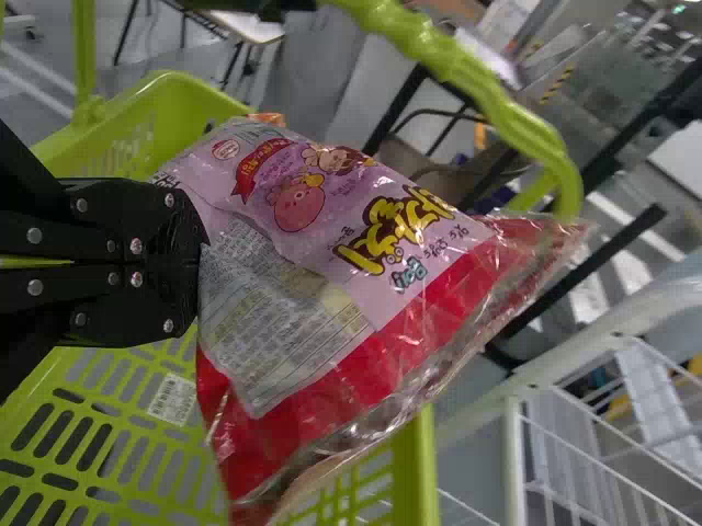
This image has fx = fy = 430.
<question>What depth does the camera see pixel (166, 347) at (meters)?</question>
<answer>0.370 m</answer>
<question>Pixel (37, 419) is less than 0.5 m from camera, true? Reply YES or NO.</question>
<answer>YES</answer>
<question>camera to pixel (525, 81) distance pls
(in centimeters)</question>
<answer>129.1 cm</answer>
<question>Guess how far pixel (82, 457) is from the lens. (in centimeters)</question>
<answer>29.9 cm</answer>
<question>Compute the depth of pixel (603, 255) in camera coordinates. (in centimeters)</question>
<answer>176.0 cm</answer>
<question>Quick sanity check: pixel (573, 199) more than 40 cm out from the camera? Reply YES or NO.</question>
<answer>NO</answer>
